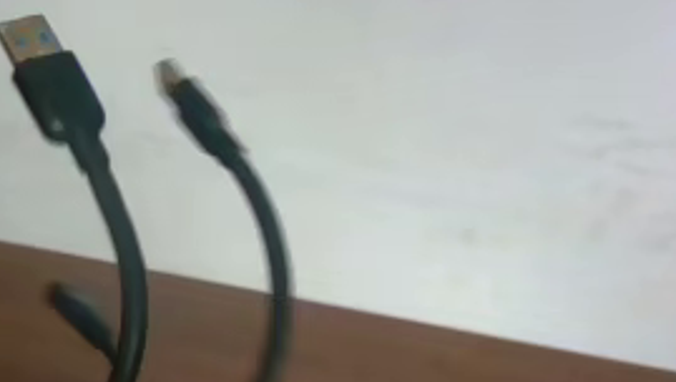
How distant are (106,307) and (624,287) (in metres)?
0.423

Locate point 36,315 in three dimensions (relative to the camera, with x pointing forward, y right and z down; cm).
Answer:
(70.2, -27.3, 11.1)

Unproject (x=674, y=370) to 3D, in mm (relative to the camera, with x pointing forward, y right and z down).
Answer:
(691, 258, 143)

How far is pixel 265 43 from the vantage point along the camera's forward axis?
0.616 metres

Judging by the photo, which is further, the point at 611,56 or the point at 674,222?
the point at 674,222

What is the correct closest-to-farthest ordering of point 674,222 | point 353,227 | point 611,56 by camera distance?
1. point 611,56
2. point 674,222
3. point 353,227

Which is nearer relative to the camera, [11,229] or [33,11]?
[33,11]

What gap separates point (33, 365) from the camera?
0.647 meters

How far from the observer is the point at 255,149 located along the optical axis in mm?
667

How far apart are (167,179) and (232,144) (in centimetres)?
7.5

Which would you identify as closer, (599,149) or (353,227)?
(599,149)

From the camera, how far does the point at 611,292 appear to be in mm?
665

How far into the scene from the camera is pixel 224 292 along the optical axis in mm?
741

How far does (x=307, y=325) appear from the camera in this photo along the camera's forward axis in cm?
71.1

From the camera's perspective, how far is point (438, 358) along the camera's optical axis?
68.8 centimetres

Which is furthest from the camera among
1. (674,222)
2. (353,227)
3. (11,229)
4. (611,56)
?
(11,229)

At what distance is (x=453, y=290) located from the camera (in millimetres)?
697

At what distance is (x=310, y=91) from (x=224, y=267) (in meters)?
0.199

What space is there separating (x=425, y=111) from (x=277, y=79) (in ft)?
0.364

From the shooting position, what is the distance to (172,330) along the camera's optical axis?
69.4cm

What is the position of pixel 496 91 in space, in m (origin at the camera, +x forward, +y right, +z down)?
(0.600, 0.104, -0.066)

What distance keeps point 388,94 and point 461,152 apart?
0.068m

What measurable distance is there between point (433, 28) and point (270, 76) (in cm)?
12.3
